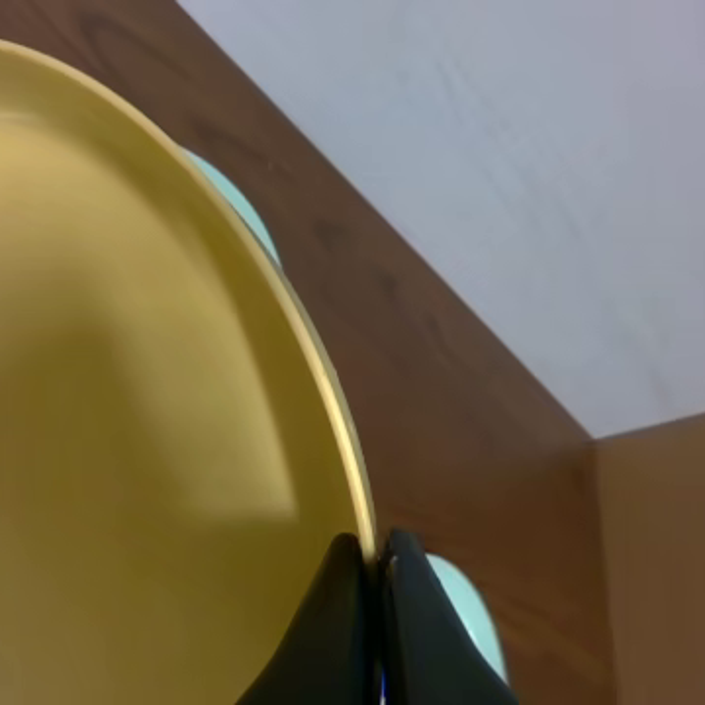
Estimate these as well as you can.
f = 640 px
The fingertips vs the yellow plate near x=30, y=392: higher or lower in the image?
lower
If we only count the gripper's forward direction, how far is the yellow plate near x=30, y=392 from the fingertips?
~3.9cm
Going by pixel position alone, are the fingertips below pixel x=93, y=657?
no
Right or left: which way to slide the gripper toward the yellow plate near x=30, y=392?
left
